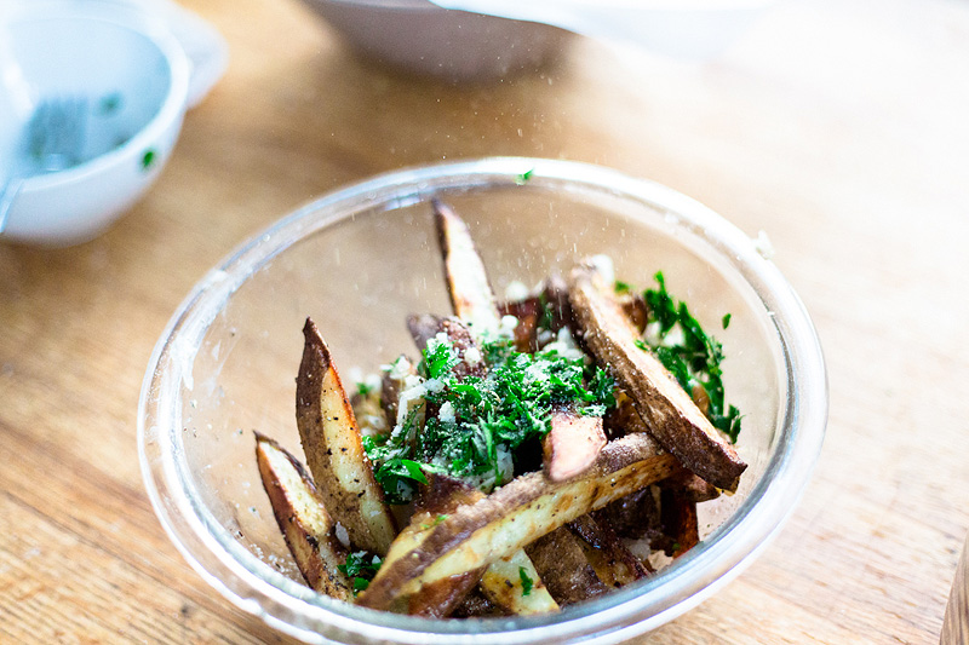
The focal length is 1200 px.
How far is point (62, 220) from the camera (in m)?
0.497
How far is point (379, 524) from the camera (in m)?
0.365
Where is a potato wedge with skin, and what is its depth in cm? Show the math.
Location: (519, 517)
Edges: (359, 599), (664, 451)
Apparent span = √((664 - 359)² + (599 - 451)²) = 339 px
Real span ≈ 9.5 cm
Depth = focal length · real span / apparent span = 1200 · 9.5 / 339 = 33.6 cm
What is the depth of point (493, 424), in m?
0.359
